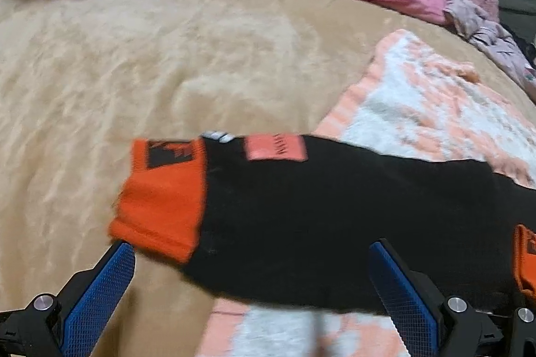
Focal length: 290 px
Comparing the orange cuff with the peach-and-white blanket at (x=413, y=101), the object at greater depth is the peach-and-white blanket.
The physical width of the orange cuff comes out to 5 cm.
distance from the tan bedcover at (x=63, y=101) to the peach-and-white blanket is roughly 38 cm
